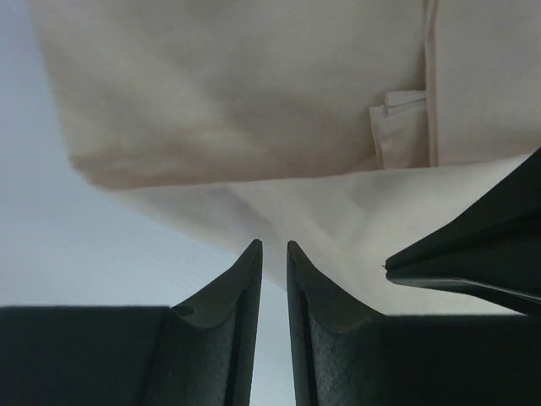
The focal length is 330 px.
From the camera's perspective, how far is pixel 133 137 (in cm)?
18.3

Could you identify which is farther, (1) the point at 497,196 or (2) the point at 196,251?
(2) the point at 196,251

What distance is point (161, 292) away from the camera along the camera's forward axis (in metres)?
0.235

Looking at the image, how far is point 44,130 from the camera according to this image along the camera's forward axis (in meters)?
0.178

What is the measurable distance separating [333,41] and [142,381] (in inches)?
7.07

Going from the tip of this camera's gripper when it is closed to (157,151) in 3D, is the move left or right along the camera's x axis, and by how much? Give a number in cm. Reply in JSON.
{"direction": "left", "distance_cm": 6.7}

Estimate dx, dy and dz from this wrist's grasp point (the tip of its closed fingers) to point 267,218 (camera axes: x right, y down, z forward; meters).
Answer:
(-0.004, -0.012, 0.060)

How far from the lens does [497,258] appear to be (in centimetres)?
8.2

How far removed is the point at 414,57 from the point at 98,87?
0.170 meters

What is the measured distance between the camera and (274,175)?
202 mm

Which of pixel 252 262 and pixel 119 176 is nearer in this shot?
pixel 252 262

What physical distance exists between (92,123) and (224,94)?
7.3 centimetres

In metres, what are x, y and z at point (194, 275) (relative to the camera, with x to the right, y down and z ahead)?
(-0.057, 0.049, 0.232)

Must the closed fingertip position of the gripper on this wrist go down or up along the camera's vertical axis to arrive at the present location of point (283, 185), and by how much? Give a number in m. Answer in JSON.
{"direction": "up", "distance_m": 0.032}

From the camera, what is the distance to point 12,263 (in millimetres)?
213

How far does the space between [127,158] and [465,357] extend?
192mm

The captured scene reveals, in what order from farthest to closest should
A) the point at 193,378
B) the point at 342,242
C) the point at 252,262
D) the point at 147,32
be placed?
the point at 342,242 > the point at 147,32 > the point at 252,262 > the point at 193,378

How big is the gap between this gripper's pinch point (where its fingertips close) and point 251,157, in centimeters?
6.9

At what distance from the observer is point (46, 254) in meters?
0.212

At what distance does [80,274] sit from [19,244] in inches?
1.61

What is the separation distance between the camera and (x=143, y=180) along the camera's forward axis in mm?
195

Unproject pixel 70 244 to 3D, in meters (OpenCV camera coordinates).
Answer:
(-0.133, 0.025, 0.211)

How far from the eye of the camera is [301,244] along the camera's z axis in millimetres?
217

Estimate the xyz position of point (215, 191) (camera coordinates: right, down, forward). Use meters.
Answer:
(-0.036, -0.008, 0.195)

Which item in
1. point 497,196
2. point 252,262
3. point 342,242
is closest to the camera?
point 497,196

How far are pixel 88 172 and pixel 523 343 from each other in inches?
8.26
